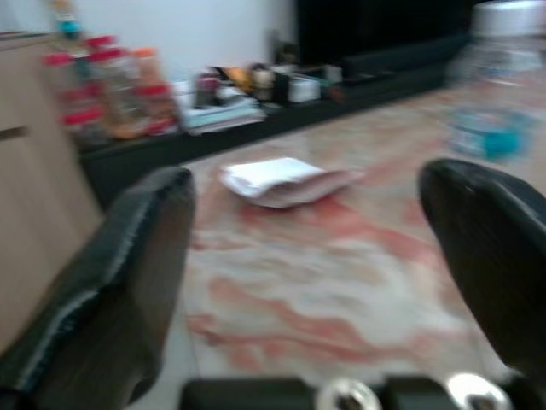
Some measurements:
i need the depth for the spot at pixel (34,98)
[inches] Close to 34.5 inches.
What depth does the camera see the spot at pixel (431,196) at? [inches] Estimated at 3.7 inches.
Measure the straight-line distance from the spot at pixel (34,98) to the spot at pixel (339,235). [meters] The distance is about 0.956 meters.
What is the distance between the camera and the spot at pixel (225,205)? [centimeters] 32.8 centimeters.
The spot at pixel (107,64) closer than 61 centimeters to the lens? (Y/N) N.
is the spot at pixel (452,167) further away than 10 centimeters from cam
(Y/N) N.
